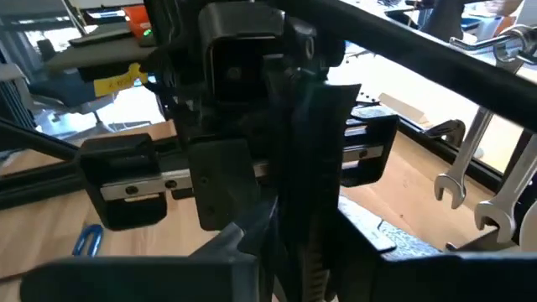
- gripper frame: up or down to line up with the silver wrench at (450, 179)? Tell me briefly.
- Move down.
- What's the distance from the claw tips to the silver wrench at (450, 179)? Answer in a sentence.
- The distance separating the silver wrench at (450, 179) from the fingertips is 0.187 meters.
